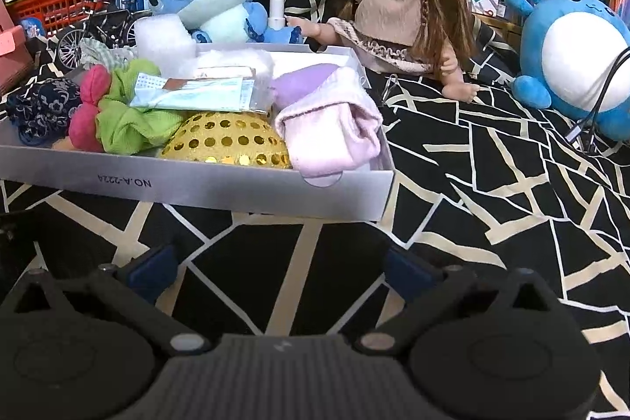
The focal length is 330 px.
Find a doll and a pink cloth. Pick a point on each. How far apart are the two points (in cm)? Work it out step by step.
Doll: pixel (410, 25), depth ≈ 34.7 cm
Pink cloth: pixel (327, 130), depth ≈ 18.4 cm
Gap in the image plane ≈ 19.9 cm
Depth gap = 34.7 − 18.4 = 16.3 cm
Total distance = √(gap in the image plane² + depth gap²) = √(19.9² + 16.3²) = 25.7 cm
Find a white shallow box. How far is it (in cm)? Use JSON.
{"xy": [352, 195], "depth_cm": 16.6}
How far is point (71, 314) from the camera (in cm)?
6.1
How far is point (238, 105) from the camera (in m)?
0.18
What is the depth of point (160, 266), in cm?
11.9
